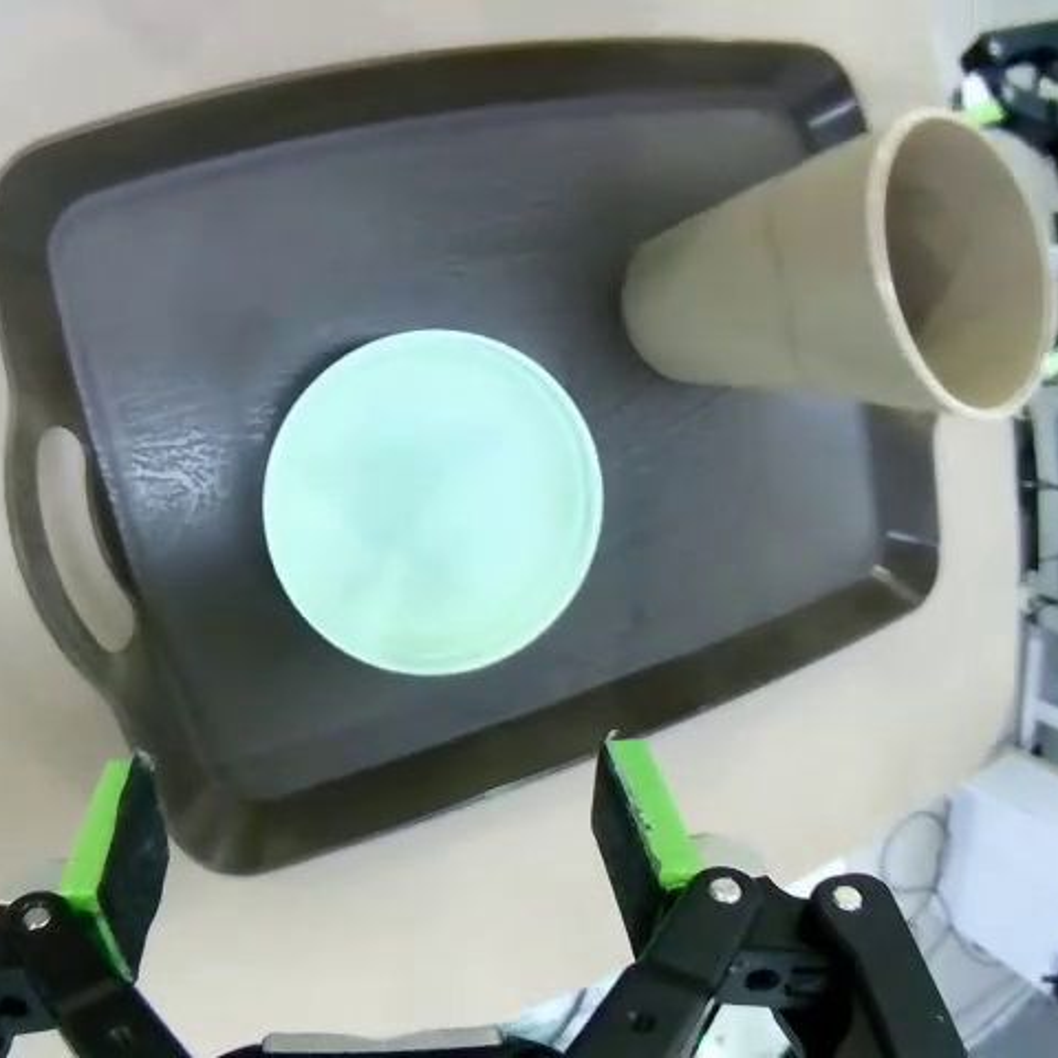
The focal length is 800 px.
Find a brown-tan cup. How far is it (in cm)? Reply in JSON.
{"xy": [878, 276], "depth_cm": 16.5}
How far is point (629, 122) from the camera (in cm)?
30.6
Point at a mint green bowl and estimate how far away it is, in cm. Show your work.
Location: (433, 486)
Endpoints: (433, 331), (433, 673)
Apparent size = 673 - 331 = 342 px
Physical size ≈ 11.2 cm
Distance = focal length * physical size / apparent size = 800 * 11.2 / 342 = 26.2 cm
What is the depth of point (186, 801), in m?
0.294
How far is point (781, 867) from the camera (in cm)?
40.6
